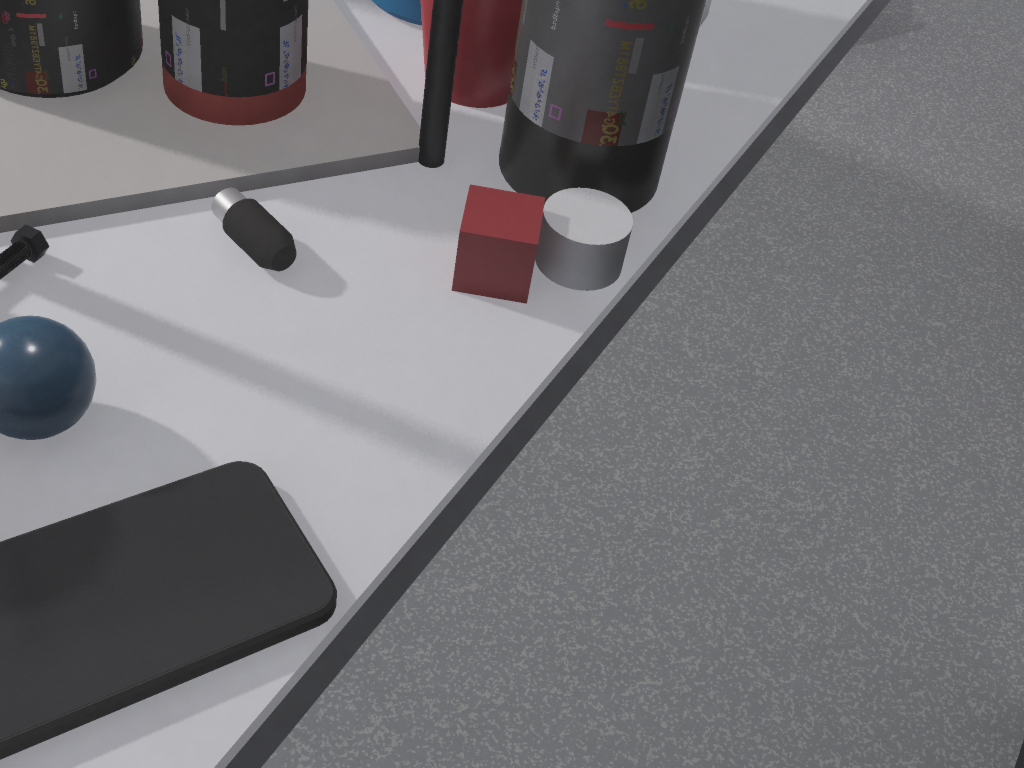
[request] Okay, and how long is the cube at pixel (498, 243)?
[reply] ~1.7 in.
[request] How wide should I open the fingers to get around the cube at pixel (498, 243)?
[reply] ~1.2 in.
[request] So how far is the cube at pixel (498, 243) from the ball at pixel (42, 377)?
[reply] ~7.2 in.
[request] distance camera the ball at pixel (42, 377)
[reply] ~17.3 in.
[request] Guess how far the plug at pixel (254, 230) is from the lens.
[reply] ~21.1 in.
